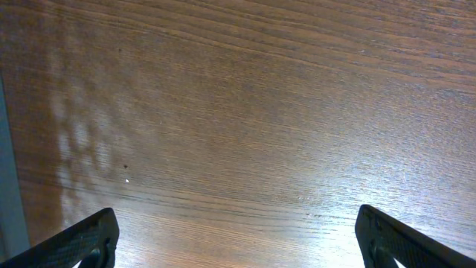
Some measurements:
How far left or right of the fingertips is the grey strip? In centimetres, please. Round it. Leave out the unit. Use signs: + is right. -24
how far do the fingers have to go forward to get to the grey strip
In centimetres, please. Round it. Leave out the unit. 11
